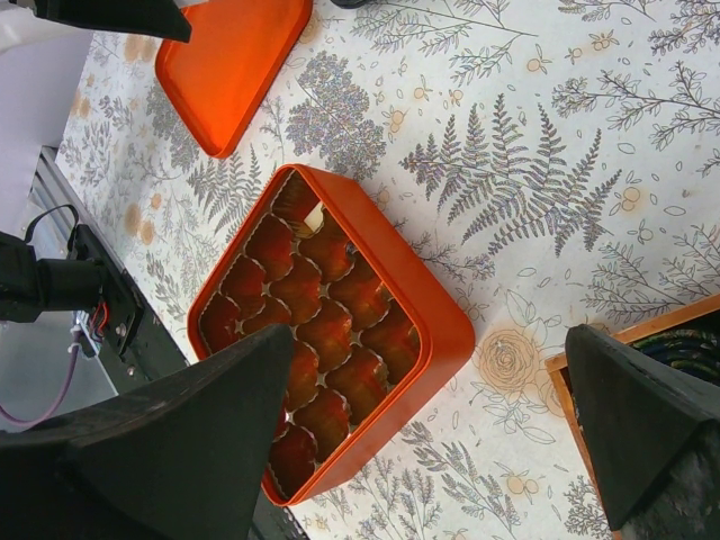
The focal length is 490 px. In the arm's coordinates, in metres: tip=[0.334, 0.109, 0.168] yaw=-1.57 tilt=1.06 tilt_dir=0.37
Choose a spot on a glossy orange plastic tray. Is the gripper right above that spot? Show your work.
Glossy orange plastic tray: pixel (322, 272)
Going straight down, the gripper lands at: (582, 323)
Offset right in the image ≈ -0.173 m
Offset up in the image ≈ 0.035 m
Image right, in the arm's axes = (cos(yaw), sin(yaw)) = (cos(-1.57), sin(-1.57)) = (0.001, -1.000)
Image up, in the arm's axes = (-sin(yaw), cos(yaw)) = (1.000, 0.001)
Move = offset right × image right + offset up × image up = -0.173 × (0.001, -1.000) + 0.035 × (1.000, 0.001) = (0.035, 0.173) m
Goal = tip + move = (0.334, 0.109) + (0.035, 0.173) = (0.369, 0.282) m
Distance to move = √(0.035² + 0.173²) = 0.177 m
Lined up (within 0.02 m)? 0.177 ≥ 0.02, so no
